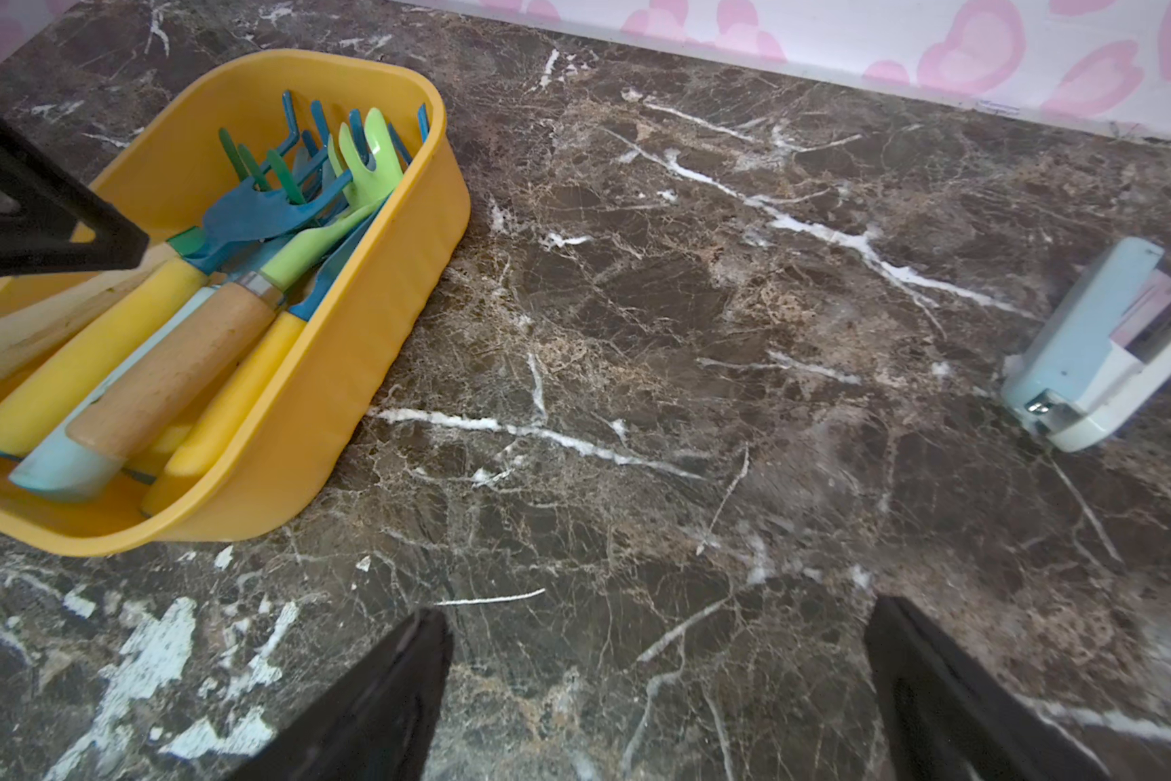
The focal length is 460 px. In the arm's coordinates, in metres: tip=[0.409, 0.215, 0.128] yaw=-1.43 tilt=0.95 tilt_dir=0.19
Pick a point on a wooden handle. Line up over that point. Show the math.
Wooden handle: pixel (119, 423)
Where the gripper would land: (677, 635)
Gap right in the picture: about -0.239 m
Gap up in the picture: about 0.074 m
Picture right, in the arm's axes = (cos(yaw), sin(yaw)) = (cos(-1.43), sin(-1.43)) = (0.140, -0.990)
Picture up, in the arm's axes = (-sin(yaw), cos(yaw)) = (0.990, 0.140)
Move = gap right * picture right + gap up * picture up = -0.239 * (0.140, -0.990) + 0.074 * (0.990, 0.140) = (0.040, 0.247) m
New position = tip + move = (0.409, 0.215) + (0.040, 0.247) = (0.449, 0.462) m
Distance to move = sqrt(0.040^2 + 0.247^2) = 0.250 m
Lined up already (within 0.02 m)? 0.250 >= 0.02, so no
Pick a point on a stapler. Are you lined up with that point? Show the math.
Stapler: pixel (1096, 364)
Where the gripper would land: (677, 635)
Gap right in the picture: about 0.186 m
Gap up in the picture: about 0.099 m
Picture right, in the arm's axes = (cos(yaw), sin(yaw)) = (cos(-1.43), sin(-1.43)) = (0.140, -0.990)
Picture up, in the arm's axes = (-sin(yaw), cos(yaw)) = (0.990, 0.140)
Move = gap right * picture right + gap up * picture up = 0.186 * (0.140, -0.990) + 0.099 * (0.990, 0.140) = (0.124, -0.170) m
New position = tip + move = (0.409, 0.215) + (0.124, -0.170) = (0.533, 0.045) m
Distance to move = sqrt(0.124^2 + (-0.170)^2) = 0.210 m
Lined up (within 0.02 m)? 0.210 >= 0.02, so no
